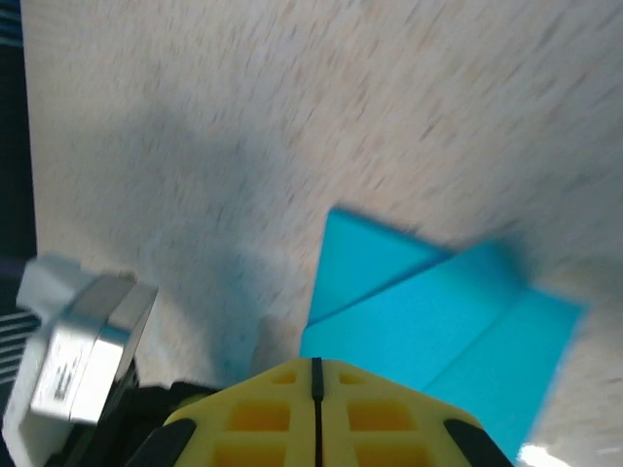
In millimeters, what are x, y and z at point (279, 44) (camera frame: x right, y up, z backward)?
(-15, 88, -173)

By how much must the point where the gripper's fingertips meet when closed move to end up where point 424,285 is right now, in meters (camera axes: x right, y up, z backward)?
(0.038, 0.018, -0.039)

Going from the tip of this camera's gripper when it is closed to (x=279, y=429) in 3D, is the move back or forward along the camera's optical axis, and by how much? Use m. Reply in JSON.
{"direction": "back", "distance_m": 0.022}

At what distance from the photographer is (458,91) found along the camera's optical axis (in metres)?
0.119

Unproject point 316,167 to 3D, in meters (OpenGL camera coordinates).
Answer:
(0.002, 0.030, -0.164)

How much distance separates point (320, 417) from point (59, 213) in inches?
20.69

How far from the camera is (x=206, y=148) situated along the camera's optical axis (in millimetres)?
224

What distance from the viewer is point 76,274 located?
158 millimetres

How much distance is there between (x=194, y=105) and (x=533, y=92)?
18.6 cm

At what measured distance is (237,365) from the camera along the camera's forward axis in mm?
221

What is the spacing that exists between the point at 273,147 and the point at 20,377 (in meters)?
0.134

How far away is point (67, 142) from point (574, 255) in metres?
0.487

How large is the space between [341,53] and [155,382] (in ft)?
0.936

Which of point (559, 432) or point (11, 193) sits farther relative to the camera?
point (11, 193)

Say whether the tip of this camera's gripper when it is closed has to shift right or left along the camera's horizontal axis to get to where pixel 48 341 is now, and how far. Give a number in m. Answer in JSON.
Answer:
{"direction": "left", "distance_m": 0.092}

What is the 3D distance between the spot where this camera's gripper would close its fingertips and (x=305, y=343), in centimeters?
8.6

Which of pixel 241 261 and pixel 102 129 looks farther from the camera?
pixel 102 129

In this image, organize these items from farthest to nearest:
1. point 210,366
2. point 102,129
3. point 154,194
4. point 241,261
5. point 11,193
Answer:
1. point 11,193
2. point 102,129
3. point 154,194
4. point 210,366
5. point 241,261

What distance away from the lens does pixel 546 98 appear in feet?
0.336

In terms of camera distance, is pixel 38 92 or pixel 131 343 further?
pixel 38 92

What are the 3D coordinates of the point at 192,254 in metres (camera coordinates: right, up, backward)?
(-0.078, -0.011, -0.246)

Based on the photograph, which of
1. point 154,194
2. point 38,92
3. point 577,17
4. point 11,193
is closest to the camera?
point 577,17

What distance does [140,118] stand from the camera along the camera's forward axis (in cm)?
28.4

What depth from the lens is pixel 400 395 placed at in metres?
0.071

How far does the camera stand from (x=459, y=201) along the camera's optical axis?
0.122 meters

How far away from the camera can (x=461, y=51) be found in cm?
11.7

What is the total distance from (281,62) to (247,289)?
0.115 metres
